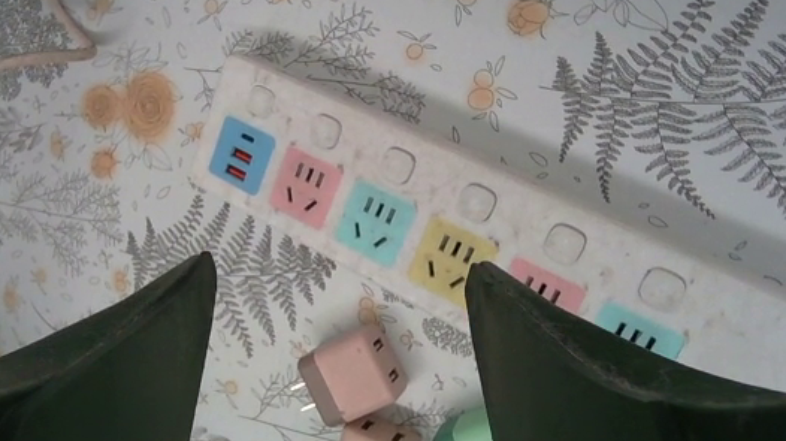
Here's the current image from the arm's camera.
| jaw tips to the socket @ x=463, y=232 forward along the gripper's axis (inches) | 3 |
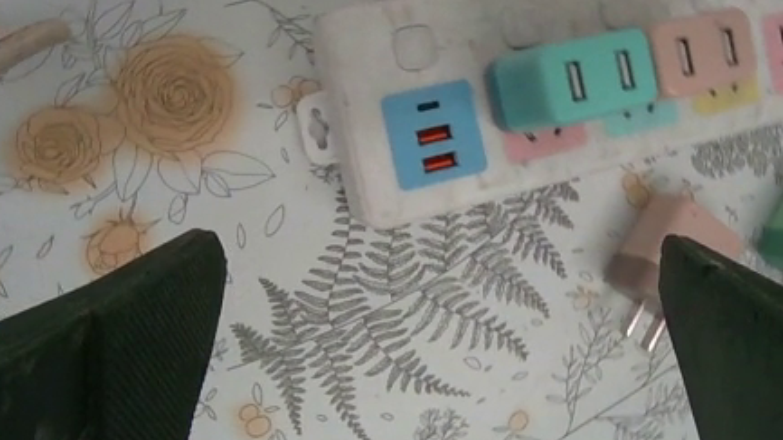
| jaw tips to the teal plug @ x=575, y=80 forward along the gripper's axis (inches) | 3 |
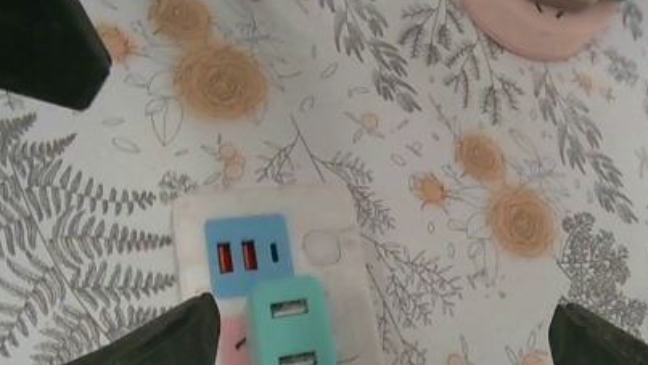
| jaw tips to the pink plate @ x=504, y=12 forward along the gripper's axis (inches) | 10 |
